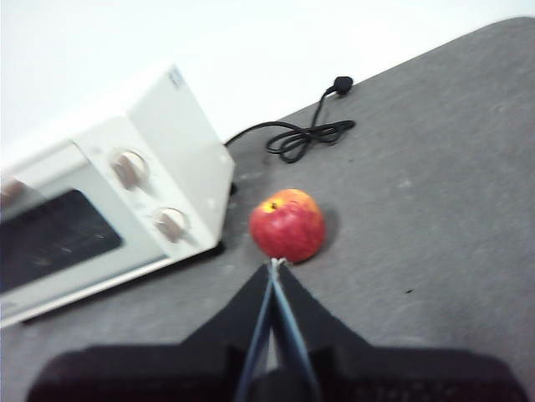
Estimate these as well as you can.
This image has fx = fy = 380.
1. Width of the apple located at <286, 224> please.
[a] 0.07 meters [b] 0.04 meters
[a]
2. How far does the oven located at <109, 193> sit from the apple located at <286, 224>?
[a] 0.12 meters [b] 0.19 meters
[b]
